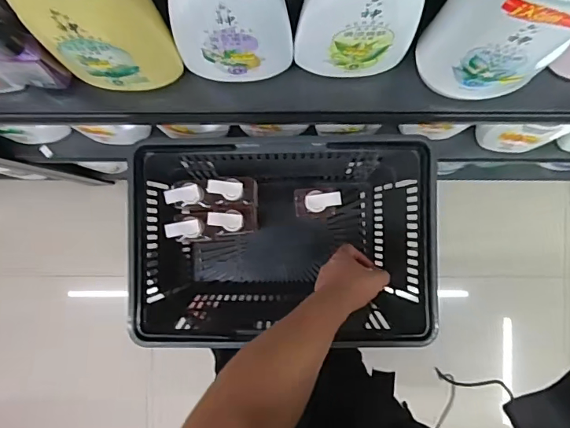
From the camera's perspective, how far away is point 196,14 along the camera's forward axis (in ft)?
1.20

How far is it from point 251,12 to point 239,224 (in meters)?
0.43

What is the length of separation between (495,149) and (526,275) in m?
1.35

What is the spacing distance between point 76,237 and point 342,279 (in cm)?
158.7

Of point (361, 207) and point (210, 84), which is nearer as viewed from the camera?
point (210, 84)

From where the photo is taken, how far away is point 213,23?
376mm

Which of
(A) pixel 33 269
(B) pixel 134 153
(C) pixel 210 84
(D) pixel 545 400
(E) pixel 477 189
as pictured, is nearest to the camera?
(D) pixel 545 400

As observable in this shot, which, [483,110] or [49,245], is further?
[49,245]

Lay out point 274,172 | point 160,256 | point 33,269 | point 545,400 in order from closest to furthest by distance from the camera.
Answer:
point 545,400 → point 160,256 → point 274,172 → point 33,269

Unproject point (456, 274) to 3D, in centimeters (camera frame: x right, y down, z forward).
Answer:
(76.2, 26.9, 208.7)

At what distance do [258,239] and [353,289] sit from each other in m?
0.39

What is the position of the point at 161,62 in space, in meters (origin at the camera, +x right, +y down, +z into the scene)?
(-0.121, -0.148, 0.453)

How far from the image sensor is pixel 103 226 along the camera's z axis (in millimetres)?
2016

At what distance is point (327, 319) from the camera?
555 millimetres

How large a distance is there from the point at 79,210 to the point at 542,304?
1.93m

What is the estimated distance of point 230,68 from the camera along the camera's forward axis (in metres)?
0.46

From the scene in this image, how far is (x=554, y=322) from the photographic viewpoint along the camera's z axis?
72.39 inches

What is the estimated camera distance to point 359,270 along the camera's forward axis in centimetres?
65.0

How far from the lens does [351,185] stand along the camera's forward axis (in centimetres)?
95.1

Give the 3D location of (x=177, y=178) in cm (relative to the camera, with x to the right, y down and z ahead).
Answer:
(-20.0, -6.6, 85.8)

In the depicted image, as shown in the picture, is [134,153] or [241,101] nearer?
[241,101]

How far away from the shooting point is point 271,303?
0.92 m

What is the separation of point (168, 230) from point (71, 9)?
42.4 centimetres
